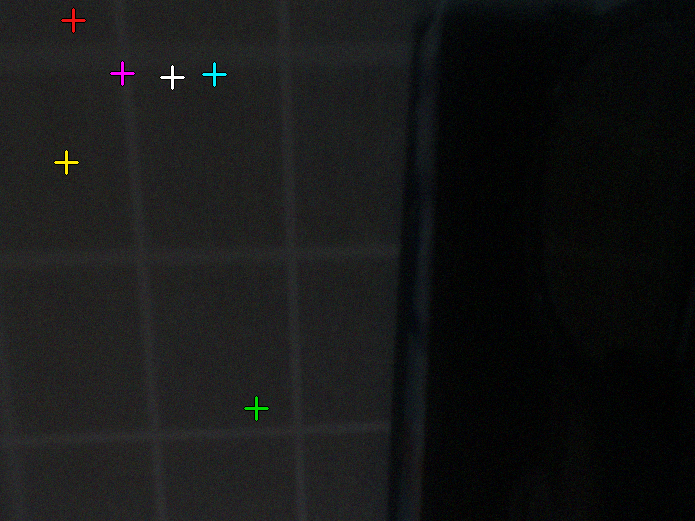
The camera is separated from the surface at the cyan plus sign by 18.9cm.
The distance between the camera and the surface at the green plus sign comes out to 20.4cm.
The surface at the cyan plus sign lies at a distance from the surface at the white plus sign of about 1.1cm.
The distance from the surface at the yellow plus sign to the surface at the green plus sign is 8.5cm.
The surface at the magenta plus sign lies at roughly 18.7cm from the camera.
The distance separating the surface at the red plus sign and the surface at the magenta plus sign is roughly 1.7cm.
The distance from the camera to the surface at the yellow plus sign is 19.0cm.
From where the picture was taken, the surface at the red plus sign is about 18.5cm away.
